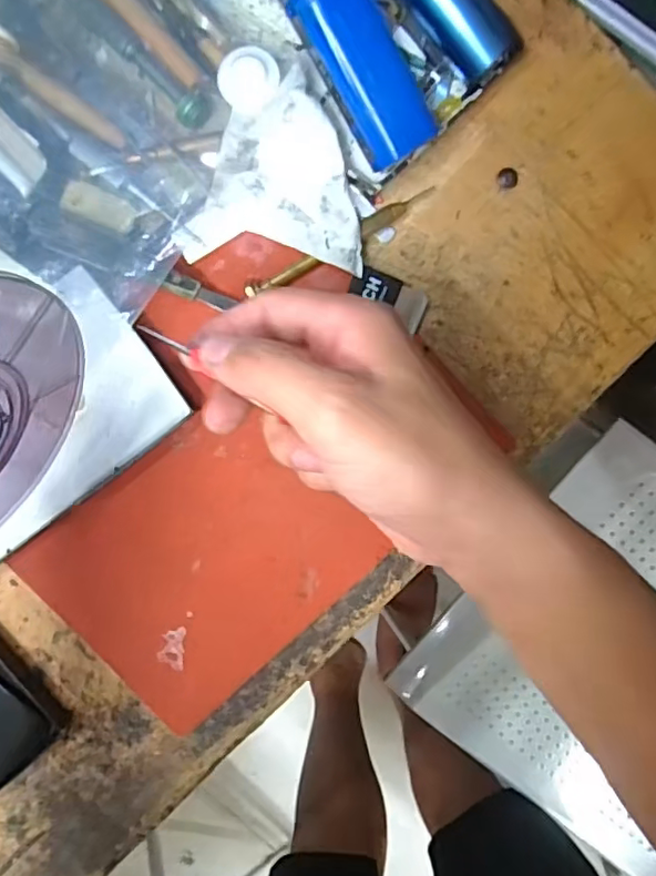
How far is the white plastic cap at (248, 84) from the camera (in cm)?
30.8
